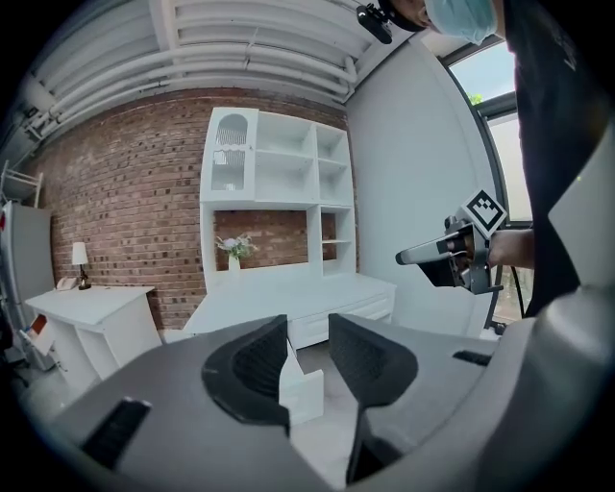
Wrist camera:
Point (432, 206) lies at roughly 794 mm from the camera.
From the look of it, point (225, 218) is 994 mm from the camera.
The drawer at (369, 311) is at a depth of 681 mm.
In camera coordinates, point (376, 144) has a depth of 1146 mm.
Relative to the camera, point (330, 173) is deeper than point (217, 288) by 383 mm.
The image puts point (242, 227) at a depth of 1050 mm.
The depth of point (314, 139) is 929 mm.
